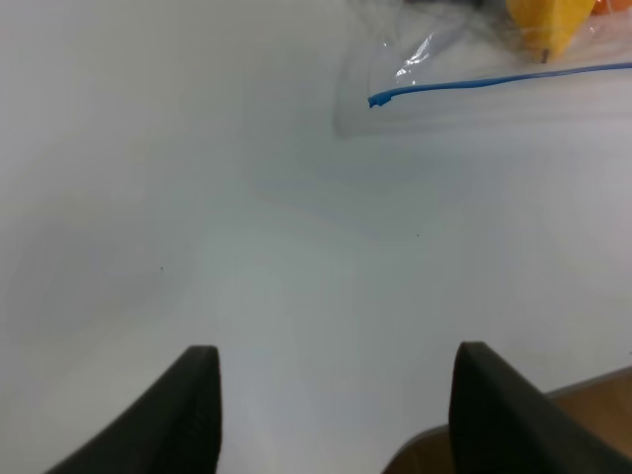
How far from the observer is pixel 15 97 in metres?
0.491

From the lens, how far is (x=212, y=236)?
423 millimetres

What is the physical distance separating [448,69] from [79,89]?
30.7 centimetres

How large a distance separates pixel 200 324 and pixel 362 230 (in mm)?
130

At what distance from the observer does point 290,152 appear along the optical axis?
463 mm

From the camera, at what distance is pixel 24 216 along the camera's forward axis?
16.96 inches

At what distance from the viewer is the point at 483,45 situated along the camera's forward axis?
0.529 meters

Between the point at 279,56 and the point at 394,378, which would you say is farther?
the point at 279,56

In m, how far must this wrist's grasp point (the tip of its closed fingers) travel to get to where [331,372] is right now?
0.251

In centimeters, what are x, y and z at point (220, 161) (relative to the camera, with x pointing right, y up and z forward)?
(-7.7, 6.1, 45.7)

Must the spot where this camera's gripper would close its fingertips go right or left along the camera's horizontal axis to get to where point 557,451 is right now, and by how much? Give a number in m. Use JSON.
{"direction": "right", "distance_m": 0.033}

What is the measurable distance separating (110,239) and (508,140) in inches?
12.20

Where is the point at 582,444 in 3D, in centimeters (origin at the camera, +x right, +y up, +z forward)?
(3.6, -2.8, 8.4)

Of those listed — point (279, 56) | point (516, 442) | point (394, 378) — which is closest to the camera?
point (516, 442)

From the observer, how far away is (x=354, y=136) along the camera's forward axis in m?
0.474

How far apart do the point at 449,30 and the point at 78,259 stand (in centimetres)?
36.9

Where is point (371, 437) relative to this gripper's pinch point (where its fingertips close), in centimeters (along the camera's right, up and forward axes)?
(2.6, -8.4, 22.3)

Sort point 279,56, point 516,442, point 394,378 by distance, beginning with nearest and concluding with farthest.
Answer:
point 516,442 < point 394,378 < point 279,56

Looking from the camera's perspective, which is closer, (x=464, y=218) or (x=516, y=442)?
(x=516, y=442)

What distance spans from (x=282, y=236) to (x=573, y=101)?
0.273 m

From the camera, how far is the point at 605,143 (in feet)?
1.557

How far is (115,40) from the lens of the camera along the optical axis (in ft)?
1.729

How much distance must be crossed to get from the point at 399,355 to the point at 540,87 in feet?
0.913

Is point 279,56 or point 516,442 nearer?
point 516,442

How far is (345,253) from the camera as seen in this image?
1.366 feet

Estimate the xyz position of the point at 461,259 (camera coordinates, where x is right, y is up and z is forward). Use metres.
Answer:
(0.097, -0.013, 0.414)

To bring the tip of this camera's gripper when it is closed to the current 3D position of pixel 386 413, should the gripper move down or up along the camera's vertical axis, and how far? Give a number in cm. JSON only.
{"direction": "down", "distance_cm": 7.2}
